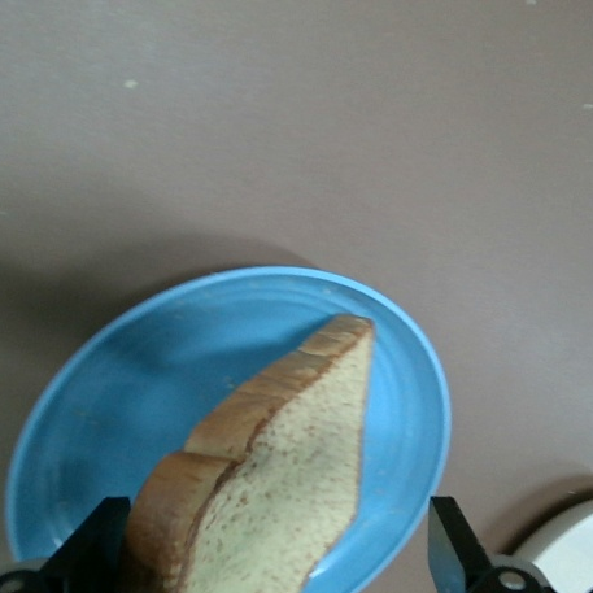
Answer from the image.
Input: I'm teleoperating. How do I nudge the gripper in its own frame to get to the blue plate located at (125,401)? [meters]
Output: left by 0.068, up by 0.023, forward by 0.047
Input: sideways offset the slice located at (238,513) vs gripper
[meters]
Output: left by 0.013
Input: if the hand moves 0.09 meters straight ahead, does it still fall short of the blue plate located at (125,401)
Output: Nope.
